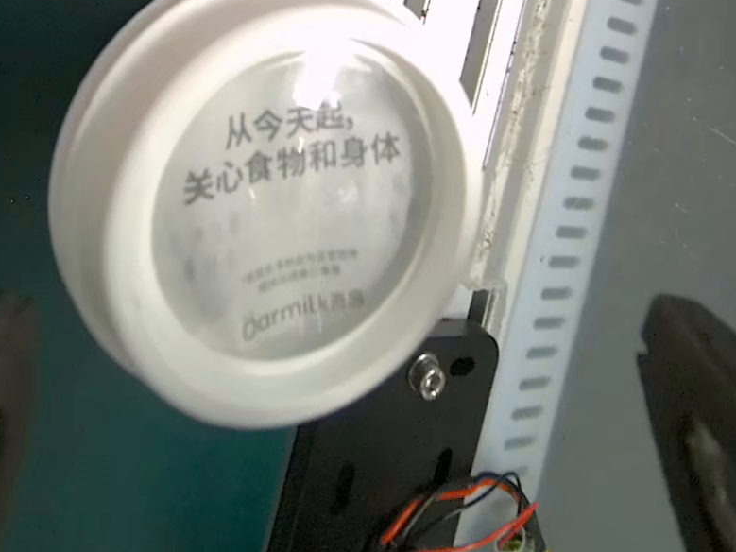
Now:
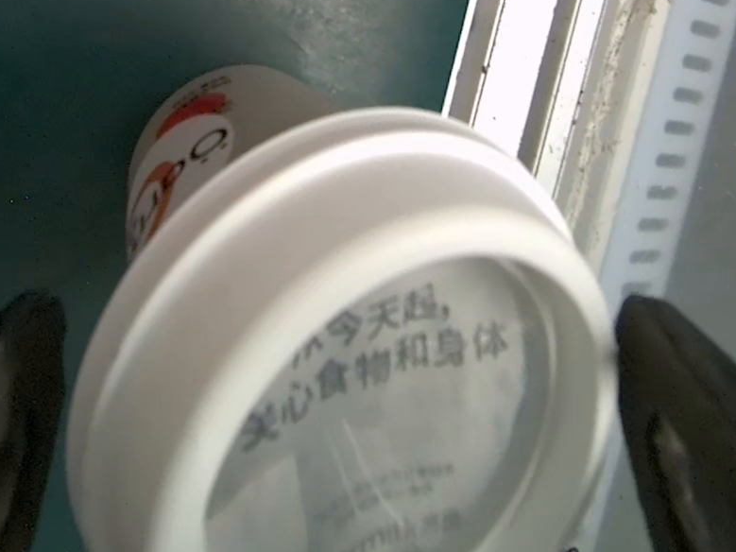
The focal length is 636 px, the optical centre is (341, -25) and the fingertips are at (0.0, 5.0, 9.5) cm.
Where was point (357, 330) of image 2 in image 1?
[278, 128]
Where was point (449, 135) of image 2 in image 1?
out of view
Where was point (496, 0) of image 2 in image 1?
out of view
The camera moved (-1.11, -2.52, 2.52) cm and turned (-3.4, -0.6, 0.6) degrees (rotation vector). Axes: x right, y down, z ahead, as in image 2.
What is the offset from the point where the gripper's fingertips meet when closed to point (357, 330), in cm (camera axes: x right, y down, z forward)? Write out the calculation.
In image 1: (278, 128)
Lens distortion: small
Corrected for the turn = (278, 128) rotated by (3.4, 0.6, -0.6) degrees = (287, 89)
Disparity in y = 89 - 330 = -241 px
Pixels from centre = 89 - (-25) = 114 px
Depth = (focal length * move down - pixels from centre * move ahead) / disparity = (636 * (-2.52) - 114 * 2.52) / (-241) = (-1602.72 - 287.28) / (-241) = -1890 / (-241) = 7.8 cm
Right of the camera ~ 0.2 cm
Down from the camera ~ 4.1 cm
From the fingertips = (right, down, depth) - fingertips = (0.2, 4.1, 7.8) - (0.0, 5.0, 9.5) = (0.2, -0.9, -1.7) cm
Between the fingers? maybe
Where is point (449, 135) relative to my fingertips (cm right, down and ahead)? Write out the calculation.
In image 1: out of view, so can't triangulate
Estimated depth ~ 7.7 cm
Right of the camera = (x - centre x) * depth / focal length = (449 - 341) * 7.7 / 636 = 1.3 cm
Down from the camera = (y - centre y) * depth / focal length = (135 - (-25)) * 7.7 / 636 = 1.9 cm
From the fingertips = (right, down, depth) - fingertips = (1.3, 1.9, 7.7) - (0.0, 5.0, 9.5) = (1.3, -3.1, -1.8) cm
Between the fingers? no
